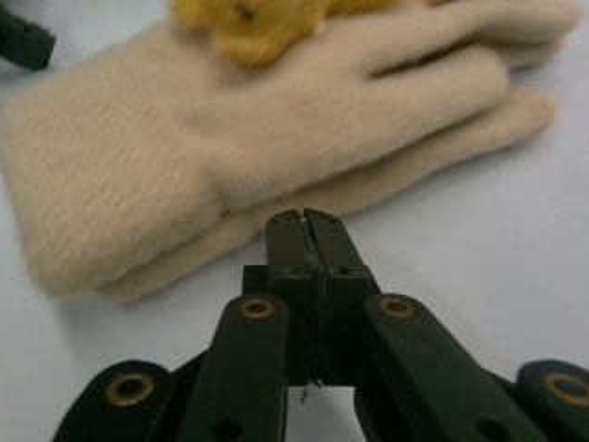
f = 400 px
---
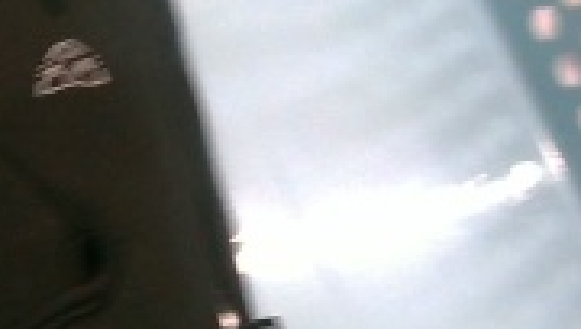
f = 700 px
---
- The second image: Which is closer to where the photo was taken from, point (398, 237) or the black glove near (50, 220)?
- the black glove near (50, 220)
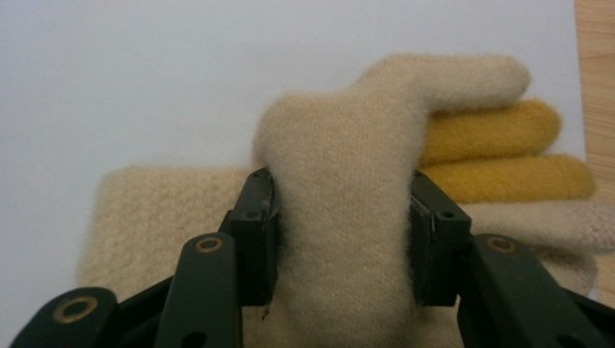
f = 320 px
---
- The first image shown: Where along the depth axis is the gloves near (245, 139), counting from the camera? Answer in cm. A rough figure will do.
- roughly 12 centimetres
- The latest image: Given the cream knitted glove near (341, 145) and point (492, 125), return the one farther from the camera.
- point (492, 125)
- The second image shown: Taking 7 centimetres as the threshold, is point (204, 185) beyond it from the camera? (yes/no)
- yes
